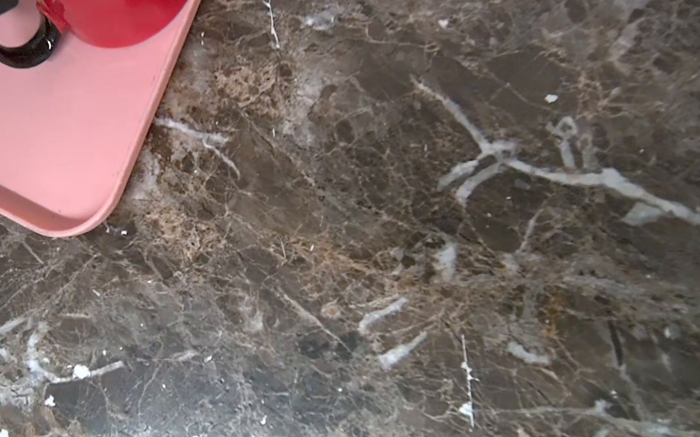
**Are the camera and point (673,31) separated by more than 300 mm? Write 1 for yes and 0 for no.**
0

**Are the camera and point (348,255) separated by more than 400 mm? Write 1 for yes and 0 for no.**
0

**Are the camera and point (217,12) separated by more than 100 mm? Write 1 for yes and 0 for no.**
1

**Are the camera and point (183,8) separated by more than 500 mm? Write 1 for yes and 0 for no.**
0

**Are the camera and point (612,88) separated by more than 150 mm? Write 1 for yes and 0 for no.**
1

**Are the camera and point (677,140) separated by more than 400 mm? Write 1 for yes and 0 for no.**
0

